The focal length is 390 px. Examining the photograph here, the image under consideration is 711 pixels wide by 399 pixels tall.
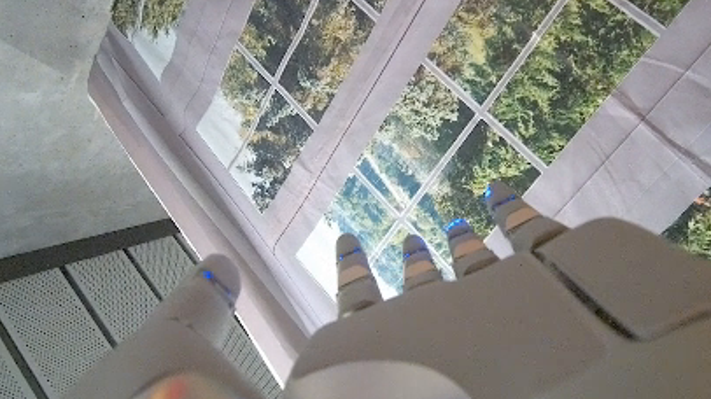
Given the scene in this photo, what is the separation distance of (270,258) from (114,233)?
1.155 m

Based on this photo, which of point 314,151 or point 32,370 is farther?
point 32,370

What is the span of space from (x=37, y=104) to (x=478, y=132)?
1.125 metres

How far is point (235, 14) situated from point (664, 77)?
0.708 meters

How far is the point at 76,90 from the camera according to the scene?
44.65 inches

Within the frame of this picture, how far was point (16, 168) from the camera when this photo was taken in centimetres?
120.4

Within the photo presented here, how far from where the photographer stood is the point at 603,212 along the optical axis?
18.33 inches

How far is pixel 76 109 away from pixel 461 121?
3.601ft

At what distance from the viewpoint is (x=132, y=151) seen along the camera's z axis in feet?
3.174

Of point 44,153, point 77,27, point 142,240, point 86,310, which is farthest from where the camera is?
point 142,240

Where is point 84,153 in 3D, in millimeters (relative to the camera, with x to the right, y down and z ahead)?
(-799, -131, 1305)

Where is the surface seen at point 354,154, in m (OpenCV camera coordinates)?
(0.003, -0.069, 0.660)

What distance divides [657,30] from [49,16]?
1.176 metres

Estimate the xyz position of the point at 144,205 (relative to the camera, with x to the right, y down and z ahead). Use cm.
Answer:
(-80.9, 2.0, 167.0)

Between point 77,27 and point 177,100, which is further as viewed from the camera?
point 77,27

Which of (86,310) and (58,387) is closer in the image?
(58,387)

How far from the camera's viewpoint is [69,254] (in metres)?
1.521

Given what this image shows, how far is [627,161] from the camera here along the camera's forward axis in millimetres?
447

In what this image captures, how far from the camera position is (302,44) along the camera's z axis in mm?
696

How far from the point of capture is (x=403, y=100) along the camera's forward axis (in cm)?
60.2

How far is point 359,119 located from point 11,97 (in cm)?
91.8

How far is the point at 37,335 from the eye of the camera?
4.266ft

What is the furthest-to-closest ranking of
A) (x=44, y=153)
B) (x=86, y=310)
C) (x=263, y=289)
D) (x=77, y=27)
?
(x=86, y=310), (x=44, y=153), (x=77, y=27), (x=263, y=289)
